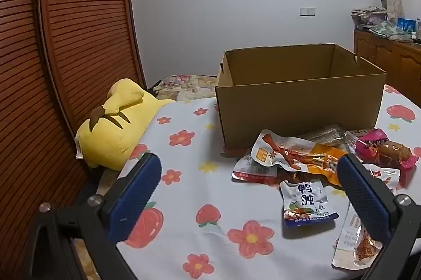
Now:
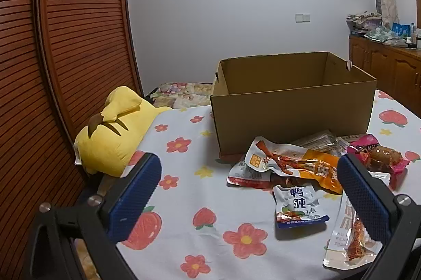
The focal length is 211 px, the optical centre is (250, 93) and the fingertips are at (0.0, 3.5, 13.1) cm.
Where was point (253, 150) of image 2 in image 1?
[259, 144]
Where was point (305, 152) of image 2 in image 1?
[313, 146]
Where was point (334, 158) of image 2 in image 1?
[343, 153]
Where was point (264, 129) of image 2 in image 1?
[271, 122]
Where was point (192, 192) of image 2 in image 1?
[195, 188]
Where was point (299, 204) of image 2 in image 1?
[308, 201]
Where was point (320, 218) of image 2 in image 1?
[329, 216]
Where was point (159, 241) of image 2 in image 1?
[160, 239]
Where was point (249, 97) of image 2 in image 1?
[255, 88]
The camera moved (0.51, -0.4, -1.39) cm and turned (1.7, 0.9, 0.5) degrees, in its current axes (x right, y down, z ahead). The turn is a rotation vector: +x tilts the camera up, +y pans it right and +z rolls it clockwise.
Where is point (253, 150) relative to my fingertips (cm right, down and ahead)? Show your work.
Same point in image 1: (259, 144)
Lens distortion: small
With the camera's turn undone = (259, 144) rotated by (-1.7, -0.9, -0.5) degrees = (256, 151)
Disparity in x = 256 - 253 = 3 px, too small to triangulate
Depth by eye ≈ 32.2 cm
Right of the camera ≈ 0.4 cm
Down from the camera ≈ 9.0 cm
From the fingertips = (right, down, depth) - fingertips = (0.4, 9.0, 32.2) - (0.0, 3.5, 13.1) = (0.4, 5.5, 19.1) cm
Between the fingers? no
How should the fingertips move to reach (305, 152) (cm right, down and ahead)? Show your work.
Same point in image 1: (313, 146)
Lens distortion: small
With the camera's turn undone = (313, 146) rotated by (-1.7, -0.9, -0.5) degrees = (310, 152)
Disparity in x = 310 - 305 = 5 px, too small to triangulate
Depth by eye ≈ 32.0 cm
Right of the camera ≈ 8.7 cm
Down from the camera ≈ 9.4 cm
From the fingertips = (right, down, depth) - fingertips = (8.7, 9.4, 32.0) - (0.0, 3.5, 13.1) = (8.7, 5.9, 18.9) cm
Between the fingers? no
